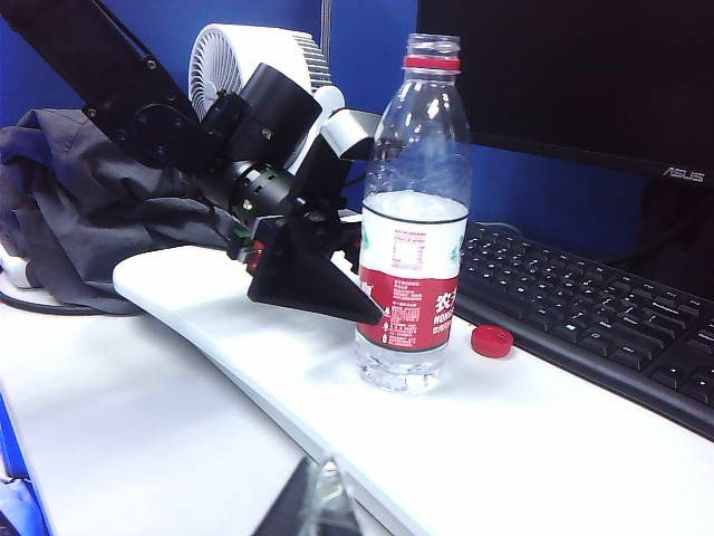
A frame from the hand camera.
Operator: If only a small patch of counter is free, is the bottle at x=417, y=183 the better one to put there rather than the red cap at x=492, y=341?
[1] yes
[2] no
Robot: 2
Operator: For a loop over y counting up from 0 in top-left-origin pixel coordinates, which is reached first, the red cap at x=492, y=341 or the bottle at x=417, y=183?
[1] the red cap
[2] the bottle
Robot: 2
